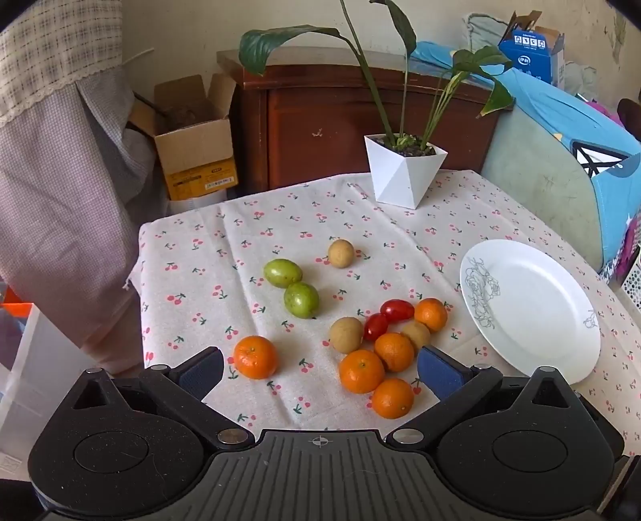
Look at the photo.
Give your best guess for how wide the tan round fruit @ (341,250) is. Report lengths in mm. 26 mm
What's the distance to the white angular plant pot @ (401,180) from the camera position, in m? 0.359 m
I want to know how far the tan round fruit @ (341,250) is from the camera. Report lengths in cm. 29.2 cm
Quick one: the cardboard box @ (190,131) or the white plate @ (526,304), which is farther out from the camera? the cardboard box
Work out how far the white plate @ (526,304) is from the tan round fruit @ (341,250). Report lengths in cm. 21.8 cm
